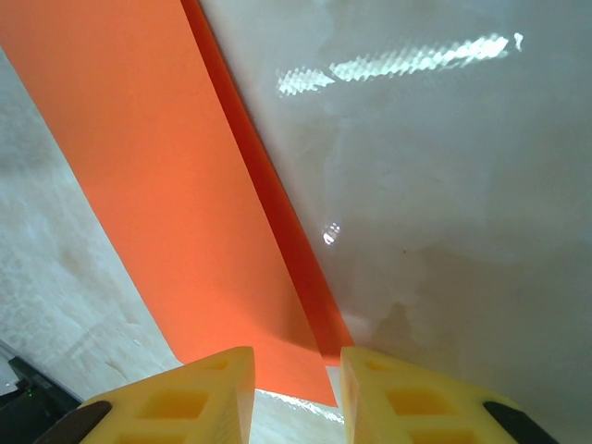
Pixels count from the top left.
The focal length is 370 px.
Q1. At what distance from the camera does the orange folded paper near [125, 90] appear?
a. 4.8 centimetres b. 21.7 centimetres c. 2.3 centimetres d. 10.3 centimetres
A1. d.

